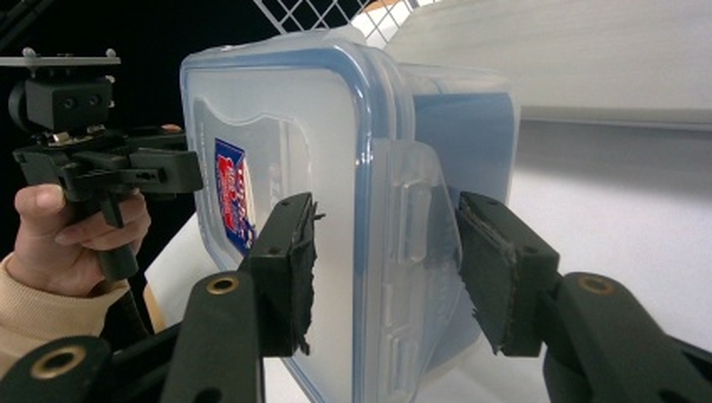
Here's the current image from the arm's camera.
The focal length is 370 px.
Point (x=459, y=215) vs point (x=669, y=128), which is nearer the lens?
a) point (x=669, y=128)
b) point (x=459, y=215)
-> b)
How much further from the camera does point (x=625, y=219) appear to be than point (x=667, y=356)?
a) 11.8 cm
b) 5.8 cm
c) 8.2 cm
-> a)
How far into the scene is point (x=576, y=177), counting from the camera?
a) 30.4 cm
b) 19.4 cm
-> b)
